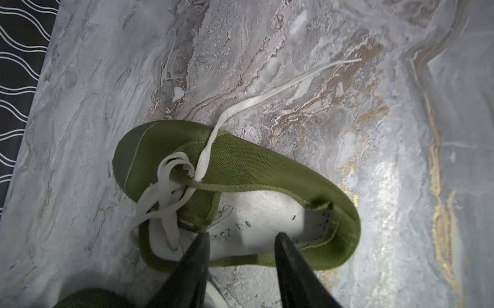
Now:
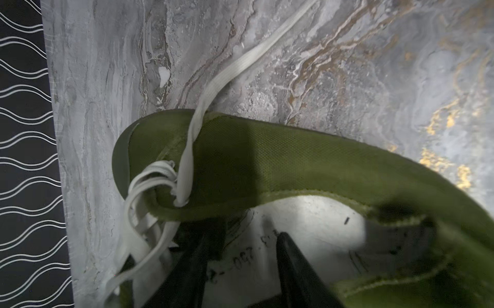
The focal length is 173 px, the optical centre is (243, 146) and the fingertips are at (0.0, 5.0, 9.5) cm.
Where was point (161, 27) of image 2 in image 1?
[186, 59]
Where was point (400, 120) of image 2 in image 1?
[329, 163]
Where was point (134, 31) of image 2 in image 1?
[160, 53]
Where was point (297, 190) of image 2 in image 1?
[270, 186]
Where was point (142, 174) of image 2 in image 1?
[172, 156]
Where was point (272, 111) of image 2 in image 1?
[257, 141]
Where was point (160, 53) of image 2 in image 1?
[180, 77]
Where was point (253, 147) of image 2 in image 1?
[246, 159]
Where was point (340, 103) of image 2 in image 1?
[299, 146]
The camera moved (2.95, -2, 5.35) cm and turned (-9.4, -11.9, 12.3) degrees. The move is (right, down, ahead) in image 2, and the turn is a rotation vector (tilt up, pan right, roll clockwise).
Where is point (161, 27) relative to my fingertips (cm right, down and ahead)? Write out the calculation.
Match in image 1: (186, 59)
Lens distortion: small
Corrected for the turn = (186, 59) rotated by (9.4, 11.9, -12.3) degrees = (200, 38)
Disparity in x = 200 - 161 = 39 px
Pixels from centre = 200 - 243 = -43 px
Depth = (focal length · move right - pixels from centre · move ahead) / disparity = (173 · 2.95 - (-43) · 5.35) / 39 = (510.35 - (-230.05)) / 39 = 740.4 / 39 = 19.0 cm
Right of the camera ≈ -8.9 cm
Down from the camera ≈ -12.3 cm
Offset = (right, down, depth) - fingertips = (-8.9, -12.3, 19.0) - (0.0, 5.0, 9.5) = (-8.9, -17.3, 9.5) cm
Between the fingers? no
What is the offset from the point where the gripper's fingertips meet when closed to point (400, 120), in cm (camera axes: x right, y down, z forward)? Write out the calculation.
Match in image 1: (329, 163)
Lens distortion: small
Corrected for the turn = (329, 163) rotated by (9.4, 11.9, -12.3) degrees = (379, 109)
Disparity in x = 379 - 400 = -21 px
Pixels from centre = 379 - 243 = 136 px
Depth = (focal length · move right - pixels from centre · move ahead) / disparity = (173 · 2.95 - 136 · 5.35) / (-21) = (510.35 - 727.6) / (-21) = -217.25 / (-21) = 10.3 cm
Right of the camera = (x - centre x) · depth / focal length = (400 - 243) · 10.3 / 173 = 9.3 cm
Down from the camera = (y - centre y) · depth / focal length = (120 - 146) · 10.3 / 173 = -1.5 cm
Offset = (right, down, depth) - fingertips = (9.3, -1.5, 10.3) - (0.0, 5.0, 9.5) = (9.3, -6.5, 0.8) cm
Between the fingers? no
